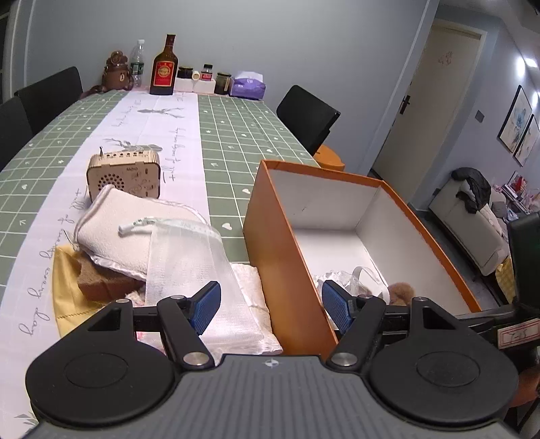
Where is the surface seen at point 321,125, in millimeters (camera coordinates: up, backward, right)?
(306, -723, 153)

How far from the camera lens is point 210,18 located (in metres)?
0.764

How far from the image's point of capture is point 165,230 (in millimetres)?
243

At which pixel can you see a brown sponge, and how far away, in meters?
[105,280], 0.201 meters

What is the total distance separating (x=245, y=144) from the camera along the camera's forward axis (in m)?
0.614

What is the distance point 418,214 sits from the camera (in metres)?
2.254

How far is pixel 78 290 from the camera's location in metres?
0.208

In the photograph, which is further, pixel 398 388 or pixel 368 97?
pixel 368 97

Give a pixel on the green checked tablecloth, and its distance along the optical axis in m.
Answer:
(236, 135), 0.644 m

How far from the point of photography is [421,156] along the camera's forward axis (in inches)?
82.78

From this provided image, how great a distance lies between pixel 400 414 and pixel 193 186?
427 millimetres

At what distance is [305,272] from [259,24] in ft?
3.658

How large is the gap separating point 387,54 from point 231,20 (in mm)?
850

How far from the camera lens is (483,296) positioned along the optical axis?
158.5cm

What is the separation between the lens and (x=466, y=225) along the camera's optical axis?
179.4 centimetres

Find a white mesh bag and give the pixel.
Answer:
(189, 257)

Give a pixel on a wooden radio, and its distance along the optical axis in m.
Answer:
(123,174), 0.306 m

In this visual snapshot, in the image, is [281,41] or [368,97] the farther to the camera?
[368,97]

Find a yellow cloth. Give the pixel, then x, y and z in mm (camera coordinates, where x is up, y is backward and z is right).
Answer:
(68, 290), at (-71, -199, -219)

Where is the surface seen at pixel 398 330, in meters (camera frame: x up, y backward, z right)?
(-0.040, -0.081, 0.048)

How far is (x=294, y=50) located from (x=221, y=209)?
98.6cm

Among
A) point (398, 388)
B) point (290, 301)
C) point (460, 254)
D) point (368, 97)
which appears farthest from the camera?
point (460, 254)

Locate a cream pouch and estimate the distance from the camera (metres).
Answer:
[122, 220], 0.235 metres
